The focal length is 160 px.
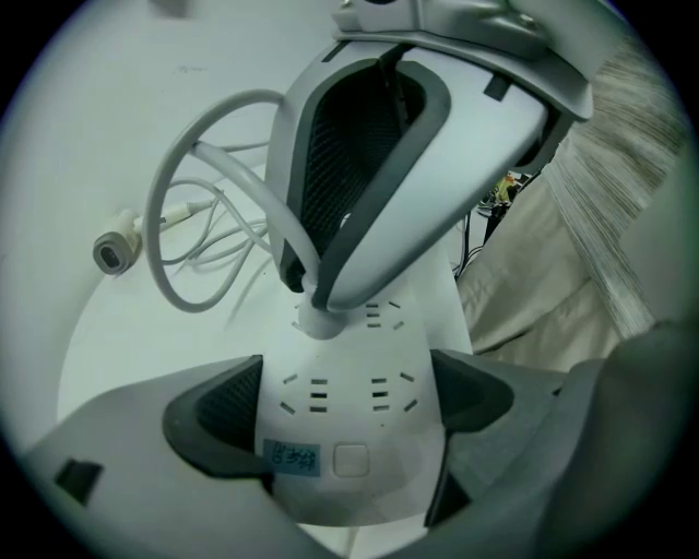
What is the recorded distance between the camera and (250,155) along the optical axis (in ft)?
1.337

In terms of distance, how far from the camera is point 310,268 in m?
0.065

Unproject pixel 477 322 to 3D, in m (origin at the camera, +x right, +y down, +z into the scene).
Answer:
(0.248, 0.087, 0.266)

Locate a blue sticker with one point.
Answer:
[292, 456]

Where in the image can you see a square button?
(351, 460)

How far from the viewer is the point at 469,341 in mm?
117

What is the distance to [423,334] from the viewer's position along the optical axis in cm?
9.0

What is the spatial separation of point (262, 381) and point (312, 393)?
0.025 metres

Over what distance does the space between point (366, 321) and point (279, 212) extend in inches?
2.86

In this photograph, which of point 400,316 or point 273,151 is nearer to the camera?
point 273,151

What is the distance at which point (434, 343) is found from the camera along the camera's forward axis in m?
0.117

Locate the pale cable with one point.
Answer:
(163,175)

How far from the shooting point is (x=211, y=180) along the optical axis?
1.066 ft

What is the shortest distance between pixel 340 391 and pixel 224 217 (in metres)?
0.288

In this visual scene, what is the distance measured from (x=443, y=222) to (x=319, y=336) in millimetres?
78

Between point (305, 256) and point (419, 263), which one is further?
point (419, 263)

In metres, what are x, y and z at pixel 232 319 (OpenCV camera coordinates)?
(-0.096, 0.034, 0.117)

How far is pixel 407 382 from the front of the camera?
0.243 ft

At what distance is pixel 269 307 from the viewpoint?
0.416ft

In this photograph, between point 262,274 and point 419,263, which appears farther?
point 419,263
